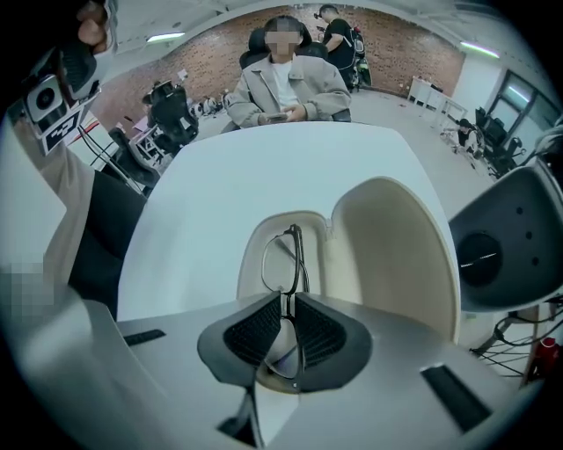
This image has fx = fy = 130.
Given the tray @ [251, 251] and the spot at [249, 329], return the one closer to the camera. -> the spot at [249, 329]
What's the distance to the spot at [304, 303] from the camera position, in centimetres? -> about 9 centimeters
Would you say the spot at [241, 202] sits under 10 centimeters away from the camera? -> no
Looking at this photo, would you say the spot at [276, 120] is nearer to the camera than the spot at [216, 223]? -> no
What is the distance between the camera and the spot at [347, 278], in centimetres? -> about 12 centimeters
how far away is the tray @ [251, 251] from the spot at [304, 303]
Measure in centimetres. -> about 9 centimeters
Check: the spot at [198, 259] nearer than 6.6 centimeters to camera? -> no
